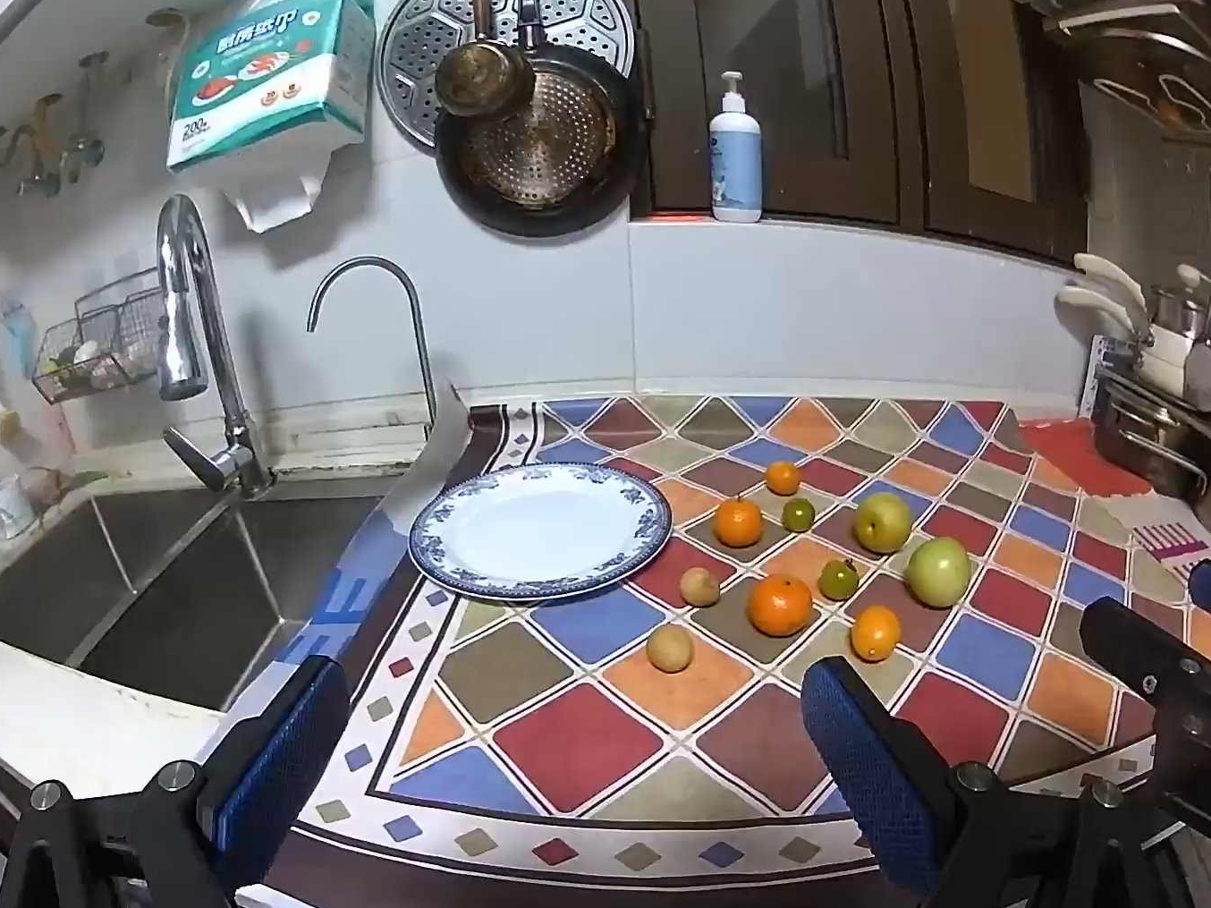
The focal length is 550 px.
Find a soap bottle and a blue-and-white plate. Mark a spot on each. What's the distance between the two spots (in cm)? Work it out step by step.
Soap bottle: pixel (732, 128), depth: about 49.2 cm
Blue-and-white plate: pixel (529, 531), depth: about 46.8 cm
Difference in the image plane: about 49.3 cm
Depth difference = 49.2 - 46.8 = 2.4 cm
Distance = sqrt(difference in the image plane^2 + depth difference^2) = sqrt(49.3^2 + 2.4^2) = 49.4 cm
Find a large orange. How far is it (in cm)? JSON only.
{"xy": [777, 608], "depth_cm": 32.4}
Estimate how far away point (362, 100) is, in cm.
45.7
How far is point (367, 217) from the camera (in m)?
0.56
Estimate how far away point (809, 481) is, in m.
0.52
